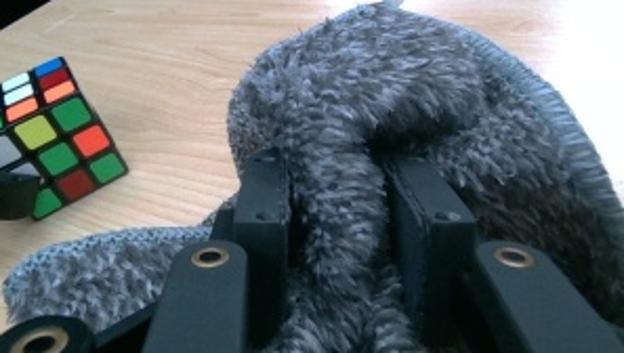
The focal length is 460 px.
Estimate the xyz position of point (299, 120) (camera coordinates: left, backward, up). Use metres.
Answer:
(0.003, -0.089, 0.011)

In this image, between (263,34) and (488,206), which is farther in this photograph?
(263,34)

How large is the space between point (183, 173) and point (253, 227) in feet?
0.609

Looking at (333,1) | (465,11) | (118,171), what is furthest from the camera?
(333,1)

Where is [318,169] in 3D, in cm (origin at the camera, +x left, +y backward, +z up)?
(-0.1, -8.5, 0.1)

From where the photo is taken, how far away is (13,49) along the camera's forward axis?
429 millimetres

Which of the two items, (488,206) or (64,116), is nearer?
(488,206)

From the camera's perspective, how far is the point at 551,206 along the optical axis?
0.088m

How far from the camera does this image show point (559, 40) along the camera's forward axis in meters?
0.270

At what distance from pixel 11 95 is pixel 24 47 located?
254 millimetres

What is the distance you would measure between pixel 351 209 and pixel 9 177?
0.200 meters

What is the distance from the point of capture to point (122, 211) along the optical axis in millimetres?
236

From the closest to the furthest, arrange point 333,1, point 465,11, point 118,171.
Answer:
point 118,171 < point 465,11 < point 333,1

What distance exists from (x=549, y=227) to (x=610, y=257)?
1.2 centimetres

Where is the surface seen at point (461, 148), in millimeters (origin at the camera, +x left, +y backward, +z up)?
(-29, -91, 6)

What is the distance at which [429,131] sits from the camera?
9.1cm

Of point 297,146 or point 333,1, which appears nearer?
point 297,146

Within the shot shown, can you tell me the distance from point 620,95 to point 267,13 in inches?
10.10

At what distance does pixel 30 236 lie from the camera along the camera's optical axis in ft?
0.772

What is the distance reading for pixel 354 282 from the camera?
0.261 feet

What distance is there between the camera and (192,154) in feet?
0.848

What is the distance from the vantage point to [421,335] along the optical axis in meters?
0.076
